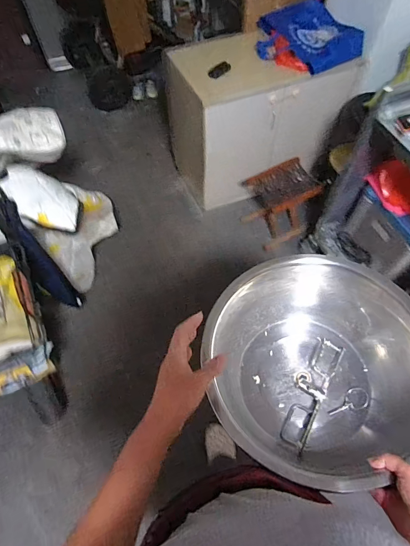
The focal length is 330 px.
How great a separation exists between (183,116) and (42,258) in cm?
102.3

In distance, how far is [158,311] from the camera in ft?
5.835

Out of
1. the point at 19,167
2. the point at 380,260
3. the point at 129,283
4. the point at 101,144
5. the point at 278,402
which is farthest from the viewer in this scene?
the point at 101,144

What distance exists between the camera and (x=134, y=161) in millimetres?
2059

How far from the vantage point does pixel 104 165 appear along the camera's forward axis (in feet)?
6.788

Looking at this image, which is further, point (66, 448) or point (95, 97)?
point (95, 97)

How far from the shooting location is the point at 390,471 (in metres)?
0.448

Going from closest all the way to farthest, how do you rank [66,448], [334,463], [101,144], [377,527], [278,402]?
1. [377,527]
2. [334,463]
3. [278,402]
4. [66,448]
5. [101,144]

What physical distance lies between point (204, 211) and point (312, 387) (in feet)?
4.138

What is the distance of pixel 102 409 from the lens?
1478 millimetres

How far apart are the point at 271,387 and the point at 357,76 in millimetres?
1521

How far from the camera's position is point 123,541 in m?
0.338

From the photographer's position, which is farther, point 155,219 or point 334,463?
point 155,219

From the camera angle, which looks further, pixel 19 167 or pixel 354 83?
pixel 354 83

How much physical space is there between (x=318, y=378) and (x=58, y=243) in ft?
3.611

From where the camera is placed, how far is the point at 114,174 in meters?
2.056

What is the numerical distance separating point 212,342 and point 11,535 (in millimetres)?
1144

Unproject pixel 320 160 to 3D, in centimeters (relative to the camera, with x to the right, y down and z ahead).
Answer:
(64.3, -62.2, 183.0)

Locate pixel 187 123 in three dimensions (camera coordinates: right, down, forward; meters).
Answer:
(-0.084, -0.744, 1.657)

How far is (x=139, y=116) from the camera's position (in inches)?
97.36

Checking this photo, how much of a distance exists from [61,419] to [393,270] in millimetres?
1477

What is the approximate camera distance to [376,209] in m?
1.331

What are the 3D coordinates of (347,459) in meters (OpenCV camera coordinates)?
(0.256, 0.335, 0.587)
